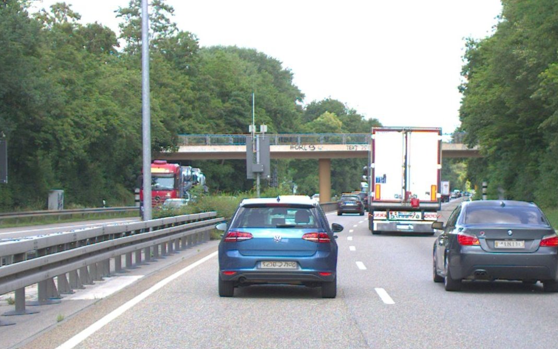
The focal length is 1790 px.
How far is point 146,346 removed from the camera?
17.7m

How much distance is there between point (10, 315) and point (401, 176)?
44613mm

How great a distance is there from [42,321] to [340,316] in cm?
365

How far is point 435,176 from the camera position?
6498cm

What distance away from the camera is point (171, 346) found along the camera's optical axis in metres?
17.7

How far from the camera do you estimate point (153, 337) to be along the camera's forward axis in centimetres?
1856

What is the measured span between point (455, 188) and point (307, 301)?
4028 centimetres

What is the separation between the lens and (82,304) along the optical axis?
2465cm

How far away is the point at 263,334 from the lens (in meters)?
19.3

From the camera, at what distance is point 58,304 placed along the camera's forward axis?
24829mm

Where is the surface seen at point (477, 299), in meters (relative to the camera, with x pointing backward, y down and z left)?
(-25.72, 1.79, -2.86)

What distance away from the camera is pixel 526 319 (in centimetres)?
2191

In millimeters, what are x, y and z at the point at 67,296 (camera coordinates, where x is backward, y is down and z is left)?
(-25617, 1736, 3031)

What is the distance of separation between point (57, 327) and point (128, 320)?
1246 mm

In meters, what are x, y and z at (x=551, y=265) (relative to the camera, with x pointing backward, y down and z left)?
(-26.51, 1.34, -4.05)

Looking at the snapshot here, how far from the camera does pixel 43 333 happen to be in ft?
63.2
